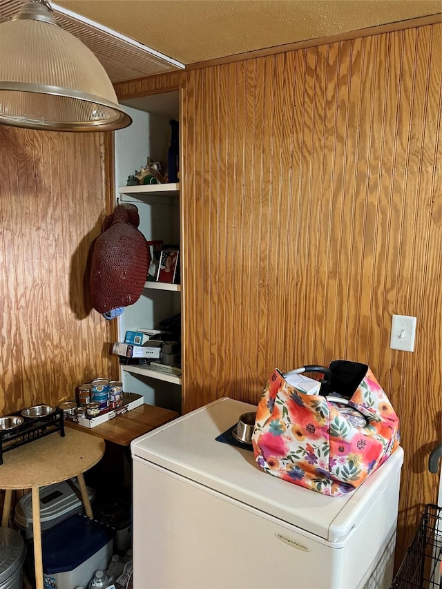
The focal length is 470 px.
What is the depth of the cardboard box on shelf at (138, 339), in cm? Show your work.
Edge pixels: (124, 335), (149, 339)
Actual span ≈ 11.9 cm
Apparent span = √((149 - 124)² + (339 - 335)²) = 25 px
Distance = focal length · actual span / apparent span = 470 · 11.9 / 25 = 223.7 cm
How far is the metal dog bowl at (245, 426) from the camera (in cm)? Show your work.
Edge pixels: (249, 411), (244, 443)
Actual span ≈ 10.3 cm
Apparent span = √((249 - 244)² + (443 - 411)²) = 32 px
Distance = focal length · actual span / apparent span = 470 · 10.3 / 32 = 151.3 cm
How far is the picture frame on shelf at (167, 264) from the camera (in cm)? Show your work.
Edge pixels: (170, 248), (165, 283)
Actual span ≈ 16.1 cm
Apparent span = √((170 - 165)² + (283 - 248)²) = 35 px
Distance = focal length · actual span / apparent span = 470 · 16.1 / 35 = 216.2 cm
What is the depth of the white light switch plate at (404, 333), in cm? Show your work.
Edge pixels: (404, 315), (401, 351)
Actual span ≈ 11.6 cm
Apparent span = √((404 - 401)² + (351 - 315)²) = 36 px
Distance = focal length · actual span / apparent span = 470 · 11.6 / 36 = 151.4 cm
